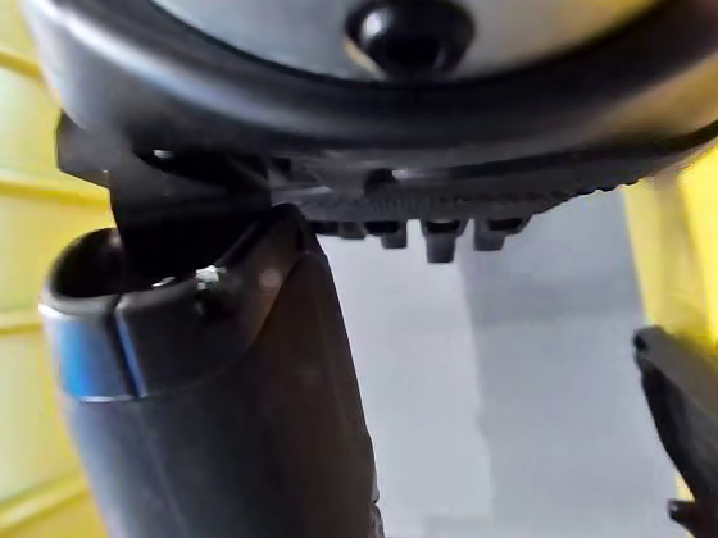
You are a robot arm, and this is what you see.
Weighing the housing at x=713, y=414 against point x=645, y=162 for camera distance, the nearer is point x=645, y=162.
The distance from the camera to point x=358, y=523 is 7.9 centimeters.
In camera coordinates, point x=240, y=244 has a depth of 6.3 centimeters.
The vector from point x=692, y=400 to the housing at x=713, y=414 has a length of 0.5 centimeters.
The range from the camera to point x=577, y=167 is 6.3 centimeters.
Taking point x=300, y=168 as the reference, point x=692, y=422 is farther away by 3.4 centimeters.
